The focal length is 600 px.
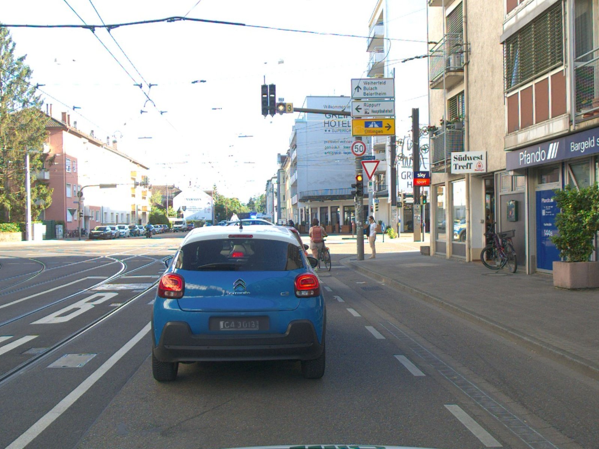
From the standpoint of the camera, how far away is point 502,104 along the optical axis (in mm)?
16369

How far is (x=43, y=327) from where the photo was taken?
8.99 metres

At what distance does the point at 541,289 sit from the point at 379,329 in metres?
4.30

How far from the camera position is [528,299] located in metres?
10.4

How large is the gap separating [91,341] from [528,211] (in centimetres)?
1090

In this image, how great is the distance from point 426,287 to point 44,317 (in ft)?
24.7

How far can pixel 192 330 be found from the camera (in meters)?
5.45

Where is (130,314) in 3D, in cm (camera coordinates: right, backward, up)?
(-284, -1018, -144)

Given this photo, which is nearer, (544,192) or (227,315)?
(227,315)

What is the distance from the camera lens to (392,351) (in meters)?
7.33

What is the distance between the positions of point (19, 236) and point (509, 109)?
54.8 metres

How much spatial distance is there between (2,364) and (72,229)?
6879 centimetres

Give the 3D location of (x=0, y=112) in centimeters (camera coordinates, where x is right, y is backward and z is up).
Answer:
(-2773, -5639, 989)

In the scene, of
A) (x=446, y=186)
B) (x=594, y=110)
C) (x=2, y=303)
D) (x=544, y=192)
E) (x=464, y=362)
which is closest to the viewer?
(x=464, y=362)

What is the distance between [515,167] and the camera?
14.4 metres

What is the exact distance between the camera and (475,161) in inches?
693

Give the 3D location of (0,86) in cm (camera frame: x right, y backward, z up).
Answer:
(-2942, -5977, 1293)

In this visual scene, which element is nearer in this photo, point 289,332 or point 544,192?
point 289,332

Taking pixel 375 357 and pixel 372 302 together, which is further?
pixel 372 302

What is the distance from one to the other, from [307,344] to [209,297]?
3.28ft

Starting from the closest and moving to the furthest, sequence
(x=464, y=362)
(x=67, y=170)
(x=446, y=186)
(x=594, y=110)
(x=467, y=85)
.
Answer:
(x=464, y=362) → (x=594, y=110) → (x=467, y=85) → (x=446, y=186) → (x=67, y=170)

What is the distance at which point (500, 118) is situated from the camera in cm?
1657

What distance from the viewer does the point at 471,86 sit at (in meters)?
18.7
